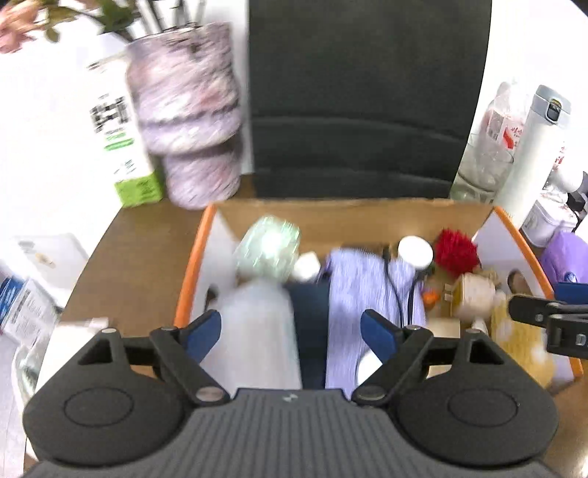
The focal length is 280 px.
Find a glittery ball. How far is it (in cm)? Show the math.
Position in the image: (268, 249)
Opposite edges: (238, 245), (298, 252)
Size in the image = sqrt((298 - 238)**2 + (252 - 245)**2) = 60 px
Physical size ~ 5.4 cm
Depth = focal length * physical size / size in the image = 280 * 5.4 / 60 = 25.2 cm
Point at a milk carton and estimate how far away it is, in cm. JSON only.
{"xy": [118, 140], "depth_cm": 29.4}
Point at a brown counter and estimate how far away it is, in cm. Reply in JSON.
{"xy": [139, 249], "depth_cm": 31.1}
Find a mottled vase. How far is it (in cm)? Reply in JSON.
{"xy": [187, 110], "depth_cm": 24.9}
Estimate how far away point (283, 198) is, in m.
0.339
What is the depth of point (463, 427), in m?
0.040
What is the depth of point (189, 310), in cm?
17.8
